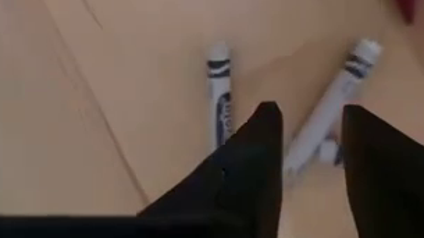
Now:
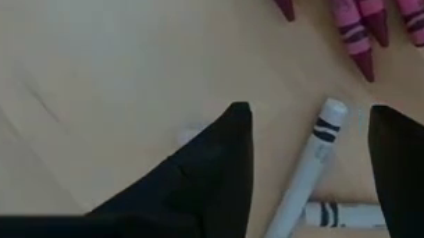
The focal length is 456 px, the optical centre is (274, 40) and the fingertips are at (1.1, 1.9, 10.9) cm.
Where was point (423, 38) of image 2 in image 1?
out of view
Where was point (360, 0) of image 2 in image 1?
out of view
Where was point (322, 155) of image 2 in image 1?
[348, 91]
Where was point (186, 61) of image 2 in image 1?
out of view
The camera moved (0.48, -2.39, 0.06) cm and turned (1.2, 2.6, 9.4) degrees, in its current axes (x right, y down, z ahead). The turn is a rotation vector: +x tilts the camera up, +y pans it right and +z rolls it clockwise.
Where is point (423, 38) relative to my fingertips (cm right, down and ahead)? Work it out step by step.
In image 1: out of view, so can't triangulate
Depth by eye ≈ 15.4 cm
Right of the camera = (x - centre x) × depth / focal length = (423 - 274) × 15.4 / 456 = 5.0 cm
Down from the camera = (y - centre y) × depth / focal length = (38 - 40) × 15.4 / 456 = -0.1 cm
From the fingertips = (right, down, depth) - fingertips = (5.0, -0.1, 15.4) - (1.1, 1.9, 10.9) = (3.9, -2.0, 4.5) cm
Between the fingers? no
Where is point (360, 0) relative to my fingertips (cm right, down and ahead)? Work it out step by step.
In image 1: out of view, so can't triangulate
Depth by eye ≈ 15.3 cm
Right of the camera = (x - centre x) × depth / focal length = (360 - 274) × 15.3 / 456 = 2.9 cm
Down from the camera = (y - centre y) × depth / focal length = (0 - 40) × 15.3 / 456 = -1.3 cm
From the fingertips = (right, down, depth) - fingertips = (2.9, -1.3, 15.3) - (1.1, 1.9, 10.9) = (1.8, -3.2, 4.4) cm
Between the fingers? no
